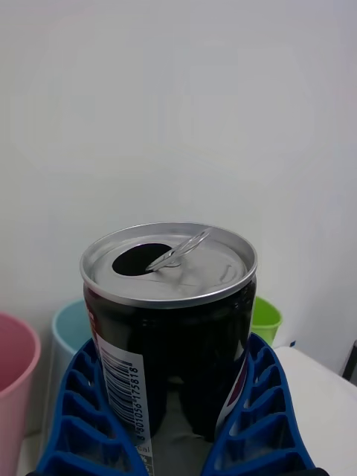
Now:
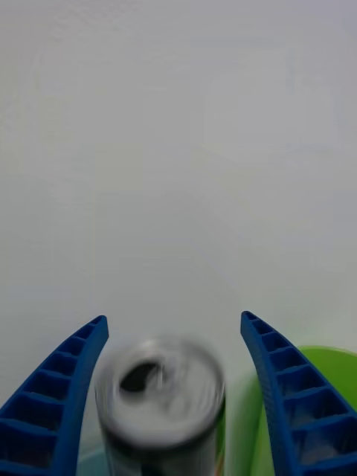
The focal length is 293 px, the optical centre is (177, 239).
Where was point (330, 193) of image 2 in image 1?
[232, 192]
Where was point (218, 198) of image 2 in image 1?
[178, 178]
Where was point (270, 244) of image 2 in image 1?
[200, 210]
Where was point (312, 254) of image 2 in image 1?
[221, 224]
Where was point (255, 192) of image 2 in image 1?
[195, 180]
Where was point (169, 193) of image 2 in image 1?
[157, 170]
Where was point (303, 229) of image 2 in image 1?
[217, 207]
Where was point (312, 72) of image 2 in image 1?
[226, 132]
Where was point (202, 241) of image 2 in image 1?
[168, 198]
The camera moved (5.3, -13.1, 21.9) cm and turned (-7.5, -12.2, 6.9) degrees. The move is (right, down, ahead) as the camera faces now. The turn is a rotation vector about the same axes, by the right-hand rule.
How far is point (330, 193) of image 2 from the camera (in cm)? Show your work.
In image 1: (232, 192)
Lens distortion: small
Without the rotation = (232, 192) rotated by (7.5, 12.2, -6.9) degrees = (294, 136)
Disparity in y = 136 - 193 = -57 px
Pixels from centre = 136 - 239 = -103 px
Depth = (focal length × move down - pixels from centre × move ahead) / disparity = (293 × (-13.1) - (-103) × 21.9) / (-57) = (-3838.3 - (-2255.7)) / (-57) = -1582.6 / (-57) = 27.8 cm
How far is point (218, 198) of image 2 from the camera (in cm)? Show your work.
In image 1: (178, 178)
Lens distortion: small
Without the rotation = (178, 178) rotated by (7.5, 12.2, -6.9) degrees = (232, 131)
Disparity in y = 131 - 198 = -67 px
Pixels from centre = 131 - 239 = -108 px
Depth = (focal length × move down - pixels from centre × move ahead) / disparity = (293 × (-13.1) - (-108) × 21.9) / (-67) = (-3838.3 - (-2365.2)) / (-67) = -1473.1 / (-67) = 22.0 cm
